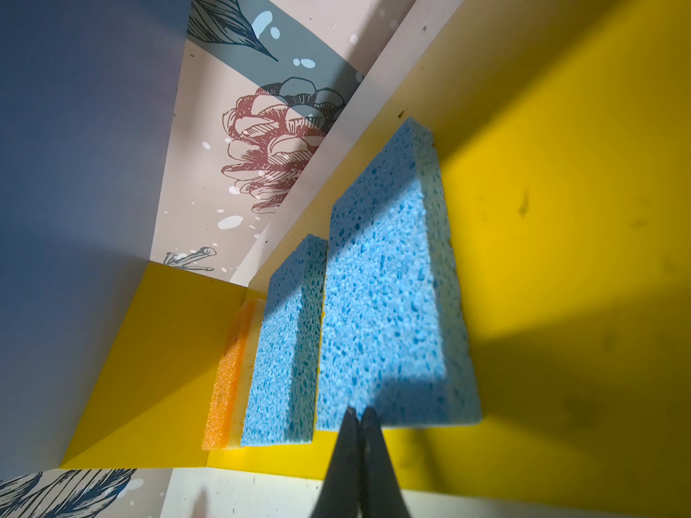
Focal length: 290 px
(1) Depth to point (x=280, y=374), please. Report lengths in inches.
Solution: 6.9 inches.
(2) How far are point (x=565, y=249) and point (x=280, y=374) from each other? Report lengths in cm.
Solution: 15.4 centimeters.
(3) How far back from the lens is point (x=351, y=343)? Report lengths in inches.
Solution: 4.8 inches.
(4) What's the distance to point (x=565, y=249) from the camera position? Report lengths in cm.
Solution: 7.3 centimeters.
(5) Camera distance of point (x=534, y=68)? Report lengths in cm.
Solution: 9.7 centimeters.
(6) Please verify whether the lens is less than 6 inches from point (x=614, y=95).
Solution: Yes.
